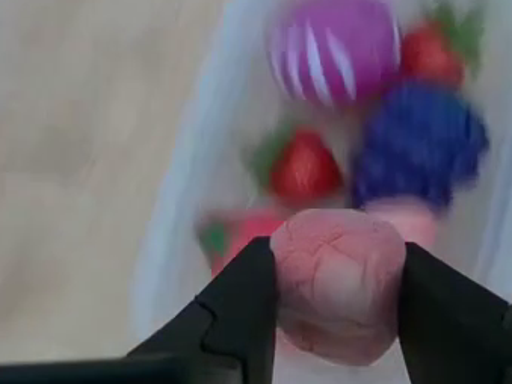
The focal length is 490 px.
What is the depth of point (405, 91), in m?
0.18
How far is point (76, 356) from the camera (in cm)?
20.9
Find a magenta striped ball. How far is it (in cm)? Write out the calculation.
Location: (336, 43)
Edge pixels: (269, 49), (399, 49)
Size in pixels = 399 − 269 = 130 px
Physical size ≈ 5.0 cm
Distance from the camera = focal length × physical size ÷ size in pixels = 490 × 5.0 ÷ 130 = 18.8 cm
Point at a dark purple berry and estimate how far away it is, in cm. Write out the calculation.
Location: (420, 148)
Edge pixels: (361, 142), (488, 149)
Size in pixels = √((488 − 361)² + (149 − 142)²) = 127 px
Physical size ≈ 4.8 cm
Distance from the camera = focal length × physical size ÷ size in pixels = 490 × 4.8 ÷ 127 = 18.5 cm
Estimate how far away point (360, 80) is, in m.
0.18
